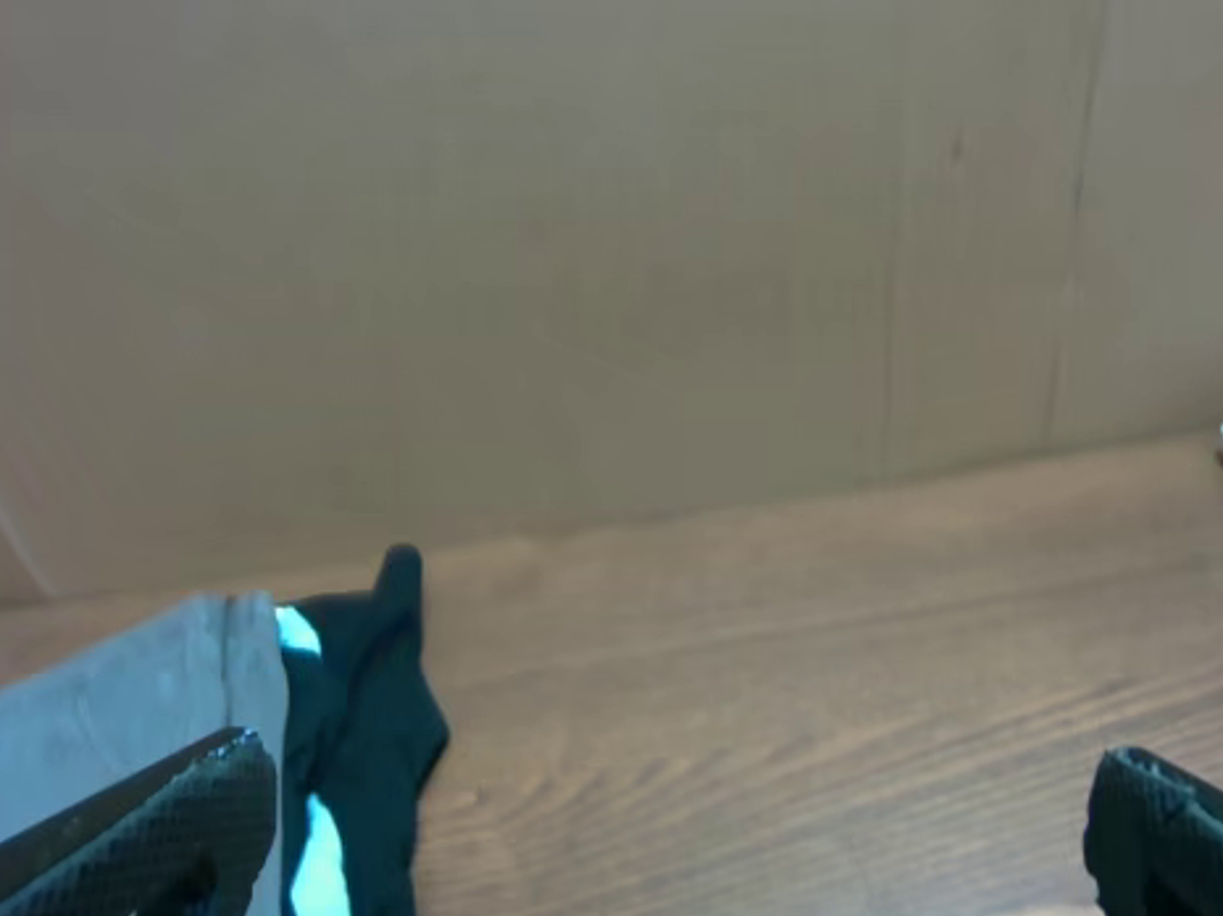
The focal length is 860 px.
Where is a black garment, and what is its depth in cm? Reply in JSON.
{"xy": [364, 722], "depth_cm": 47.4}
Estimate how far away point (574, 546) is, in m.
0.666
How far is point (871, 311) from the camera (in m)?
0.632
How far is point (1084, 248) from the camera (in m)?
0.637
